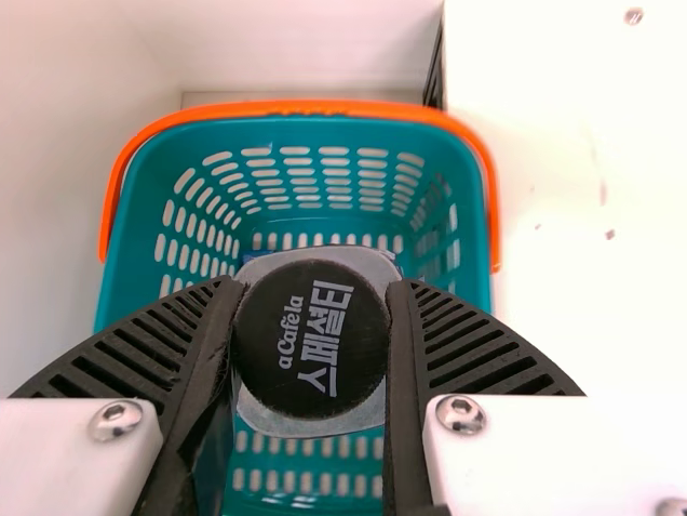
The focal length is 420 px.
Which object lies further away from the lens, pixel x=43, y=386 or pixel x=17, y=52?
Pixel x=17, y=52 is farther.

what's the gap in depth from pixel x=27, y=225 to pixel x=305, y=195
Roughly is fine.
Roughly 5 in farther from the camera.

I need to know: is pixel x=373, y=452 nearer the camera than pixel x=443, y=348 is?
Nope.

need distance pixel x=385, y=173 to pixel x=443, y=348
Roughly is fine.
approx 12 in

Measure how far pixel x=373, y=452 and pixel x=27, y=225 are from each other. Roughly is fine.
Best guess: 15 in.

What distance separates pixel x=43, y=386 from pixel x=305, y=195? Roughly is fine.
Just about 15 in.

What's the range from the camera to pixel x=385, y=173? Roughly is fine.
It's roughly 15 in from the lens.

